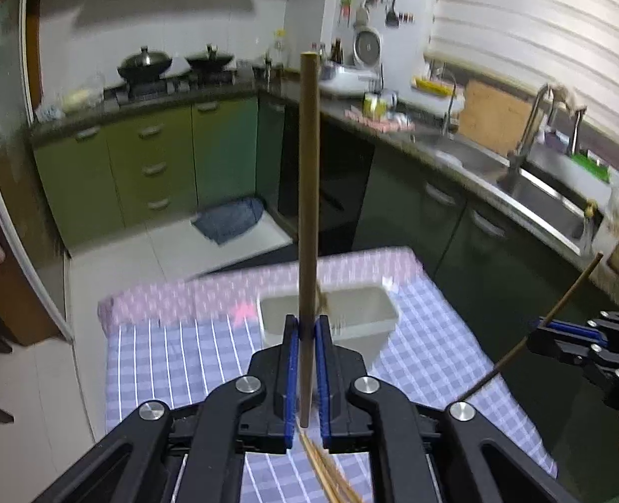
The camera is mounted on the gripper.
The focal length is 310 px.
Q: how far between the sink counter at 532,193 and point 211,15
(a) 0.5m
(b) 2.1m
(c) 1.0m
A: (b) 2.1m
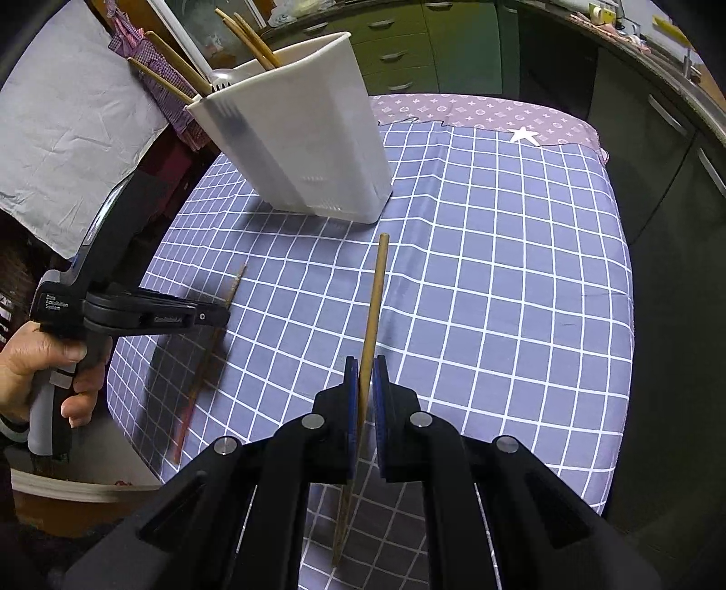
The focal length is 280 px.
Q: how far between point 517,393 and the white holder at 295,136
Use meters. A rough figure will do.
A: 0.2m
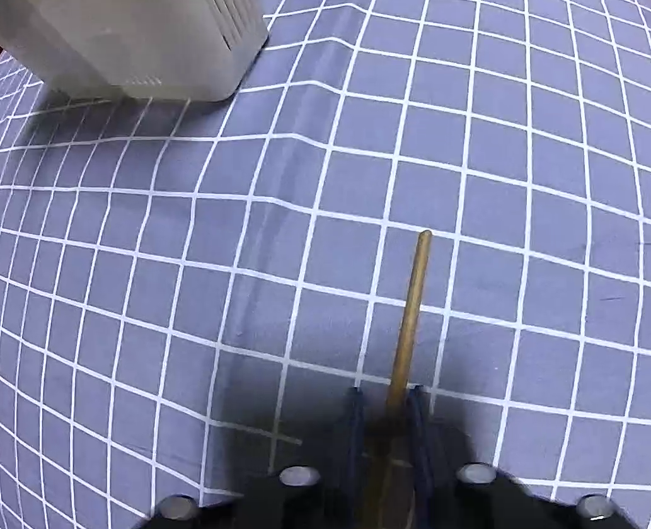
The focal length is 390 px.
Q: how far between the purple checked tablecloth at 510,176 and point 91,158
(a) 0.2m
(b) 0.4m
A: (a) 0.2m
